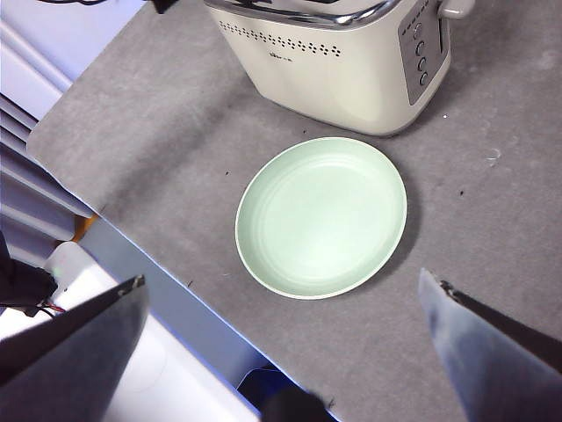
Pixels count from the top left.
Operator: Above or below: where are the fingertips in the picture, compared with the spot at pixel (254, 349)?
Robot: In the picture, the fingertips are above the spot at pixel (254, 349).
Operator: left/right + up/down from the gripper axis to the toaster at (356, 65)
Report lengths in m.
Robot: Aligning the claw with the toaster at (356, 65) in the end effector's frame takes 0.064 m to the right and 0.064 m up.
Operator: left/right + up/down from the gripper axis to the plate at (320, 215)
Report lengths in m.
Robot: In the gripper frame, pointing the fingers straight at the plate at (320, 215) calls for a shift of 0.039 m to the right and 0.100 m down.
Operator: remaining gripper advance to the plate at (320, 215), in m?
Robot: 0.308 m forward.
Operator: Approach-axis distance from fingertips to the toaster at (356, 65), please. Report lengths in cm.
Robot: Approx. 27.8 cm.
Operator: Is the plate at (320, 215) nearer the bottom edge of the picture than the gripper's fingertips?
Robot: No.
